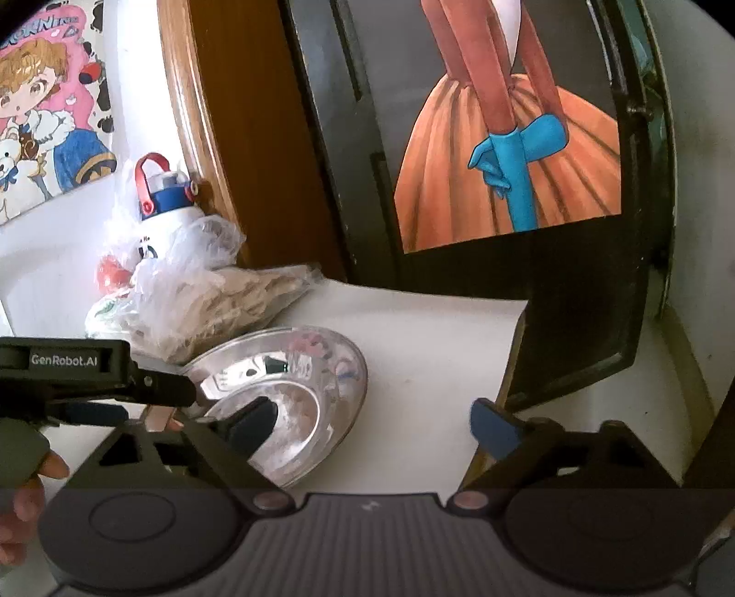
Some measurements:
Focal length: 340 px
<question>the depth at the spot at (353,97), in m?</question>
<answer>0.543 metres.</answer>
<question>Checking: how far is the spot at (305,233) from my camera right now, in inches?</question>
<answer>23.1 inches.</answer>
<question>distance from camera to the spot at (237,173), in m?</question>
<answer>0.446 metres.</answer>
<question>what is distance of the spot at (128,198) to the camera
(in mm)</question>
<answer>373 millimetres.</answer>
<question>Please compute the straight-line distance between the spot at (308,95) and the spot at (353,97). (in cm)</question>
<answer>8.8 centimetres.</answer>
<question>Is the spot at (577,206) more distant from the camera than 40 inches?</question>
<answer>No.</answer>
